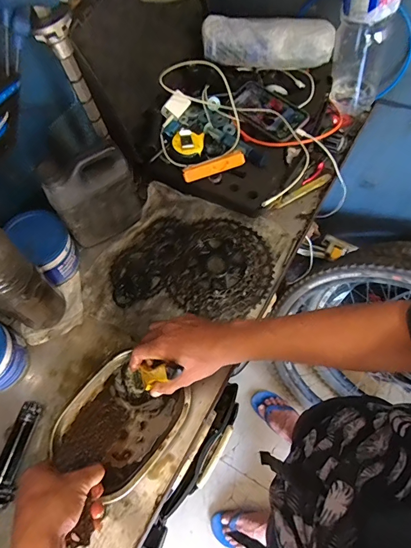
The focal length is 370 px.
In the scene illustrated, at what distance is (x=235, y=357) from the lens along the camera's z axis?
1.492 ft

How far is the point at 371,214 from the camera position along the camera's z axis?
1054 millimetres

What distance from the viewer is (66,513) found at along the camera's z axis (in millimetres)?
366

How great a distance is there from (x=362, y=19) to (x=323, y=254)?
795 millimetres

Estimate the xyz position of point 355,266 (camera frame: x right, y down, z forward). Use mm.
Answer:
(403, -21, 984)

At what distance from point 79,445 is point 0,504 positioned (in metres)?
0.135

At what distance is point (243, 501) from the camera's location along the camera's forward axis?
48.70 inches

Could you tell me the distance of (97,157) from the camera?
0.535 m

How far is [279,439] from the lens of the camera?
124.8 centimetres

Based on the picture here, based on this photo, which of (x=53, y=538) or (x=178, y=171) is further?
(x=178, y=171)

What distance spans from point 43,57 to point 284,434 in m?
1.223

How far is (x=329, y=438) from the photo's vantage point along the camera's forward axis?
0.512 metres

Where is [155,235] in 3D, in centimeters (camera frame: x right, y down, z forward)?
(-9.3, -7.1, 67.5)

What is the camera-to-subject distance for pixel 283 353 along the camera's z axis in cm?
44.1

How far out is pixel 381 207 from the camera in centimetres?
100.9

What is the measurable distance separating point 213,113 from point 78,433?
0.606 meters

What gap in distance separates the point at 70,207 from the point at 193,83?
37.1 centimetres

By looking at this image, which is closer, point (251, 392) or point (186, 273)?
point (186, 273)

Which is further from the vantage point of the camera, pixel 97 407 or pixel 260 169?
pixel 260 169

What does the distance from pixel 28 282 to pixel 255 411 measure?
106.3 centimetres

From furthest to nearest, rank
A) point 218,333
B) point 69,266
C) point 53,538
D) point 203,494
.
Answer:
1. point 203,494
2. point 69,266
3. point 218,333
4. point 53,538

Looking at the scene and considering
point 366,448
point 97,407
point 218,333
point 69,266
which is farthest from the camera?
point 69,266

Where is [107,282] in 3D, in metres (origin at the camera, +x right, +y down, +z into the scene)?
(-0.176, 0.016, 0.656)
